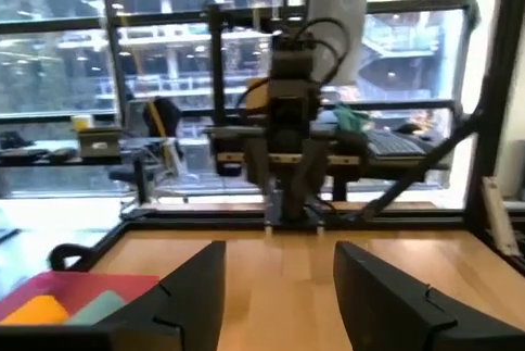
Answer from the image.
lateral/vertical alignment correction for the orange towel at (42,311)
A rough figure will do.
10 in left, 8 in down
Along the approach vector, what's the offset from the TCP to the orange towel at (42,311)? A rough figure will do.
10 in
